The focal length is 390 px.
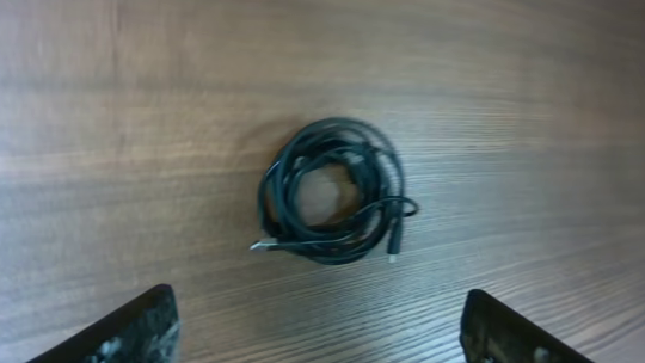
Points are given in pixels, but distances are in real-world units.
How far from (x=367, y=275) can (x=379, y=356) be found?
72 millimetres

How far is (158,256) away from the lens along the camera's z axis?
24.1 centimetres

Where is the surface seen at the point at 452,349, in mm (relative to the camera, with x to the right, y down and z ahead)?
(122, 158, 366)

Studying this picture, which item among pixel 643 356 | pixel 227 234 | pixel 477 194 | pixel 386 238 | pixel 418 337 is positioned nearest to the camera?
pixel 227 234

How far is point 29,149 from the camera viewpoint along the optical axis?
0.21 m

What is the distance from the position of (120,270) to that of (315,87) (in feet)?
0.58

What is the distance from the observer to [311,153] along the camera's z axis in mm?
270

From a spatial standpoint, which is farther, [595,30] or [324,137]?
[595,30]

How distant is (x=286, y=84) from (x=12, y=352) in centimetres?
22.3

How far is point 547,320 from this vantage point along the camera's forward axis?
0.44 meters

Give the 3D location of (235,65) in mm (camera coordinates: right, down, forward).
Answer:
(-58, -78, 257)

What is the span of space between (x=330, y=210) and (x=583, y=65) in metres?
0.38

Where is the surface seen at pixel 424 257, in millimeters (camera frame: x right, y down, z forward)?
(90, 67, 344)

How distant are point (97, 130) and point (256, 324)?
0.16m

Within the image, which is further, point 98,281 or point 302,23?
point 302,23

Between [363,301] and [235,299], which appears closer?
[235,299]

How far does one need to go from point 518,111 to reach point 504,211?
0.10 m

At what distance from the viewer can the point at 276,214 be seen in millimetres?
268

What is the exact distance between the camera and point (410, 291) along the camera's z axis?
33.9 centimetres

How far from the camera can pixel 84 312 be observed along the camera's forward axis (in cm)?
22.3

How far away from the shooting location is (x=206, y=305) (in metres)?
0.26

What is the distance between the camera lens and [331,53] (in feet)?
0.95

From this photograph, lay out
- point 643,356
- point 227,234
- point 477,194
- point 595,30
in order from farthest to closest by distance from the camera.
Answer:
point 643,356
point 595,30
point 477,194
point 227,234
